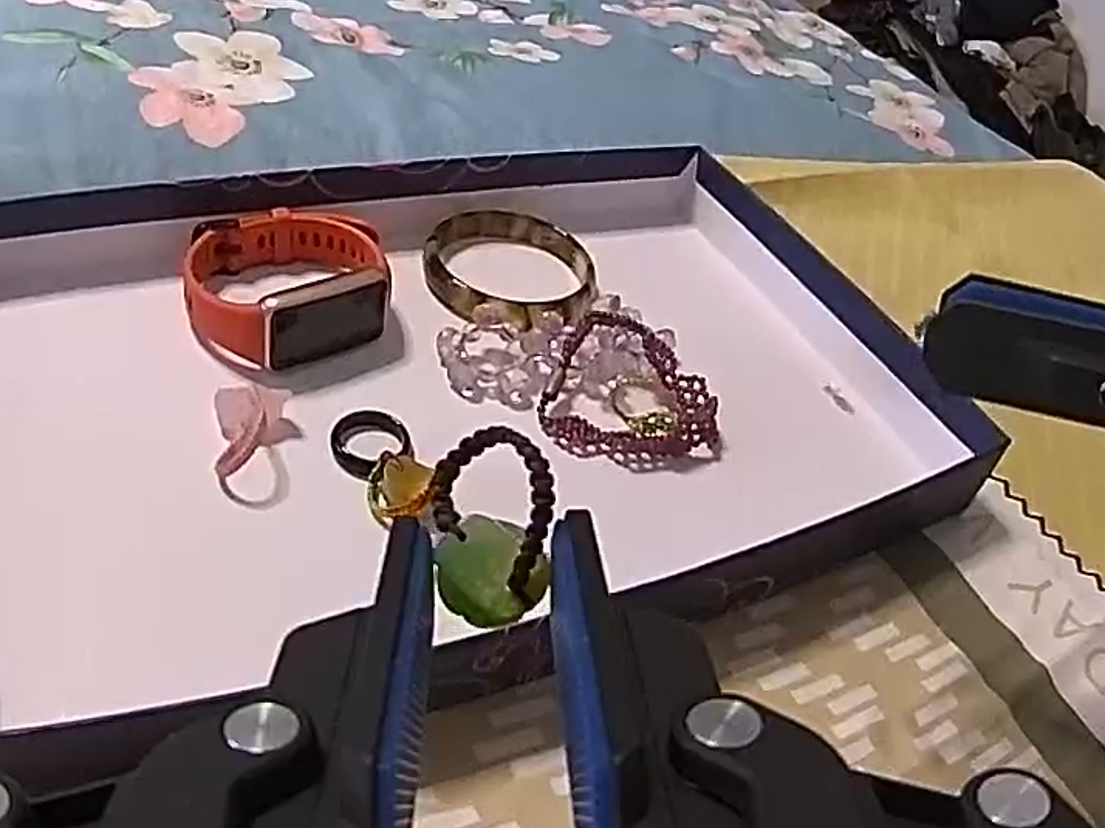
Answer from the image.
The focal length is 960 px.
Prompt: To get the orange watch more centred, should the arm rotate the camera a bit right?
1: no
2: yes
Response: 1

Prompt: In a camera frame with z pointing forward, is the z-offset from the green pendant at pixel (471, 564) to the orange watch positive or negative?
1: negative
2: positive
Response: 2

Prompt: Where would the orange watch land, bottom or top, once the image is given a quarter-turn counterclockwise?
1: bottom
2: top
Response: 1

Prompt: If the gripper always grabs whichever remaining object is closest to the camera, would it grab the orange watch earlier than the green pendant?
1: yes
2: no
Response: 2

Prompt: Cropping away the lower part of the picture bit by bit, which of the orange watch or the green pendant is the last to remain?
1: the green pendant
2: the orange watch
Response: 2

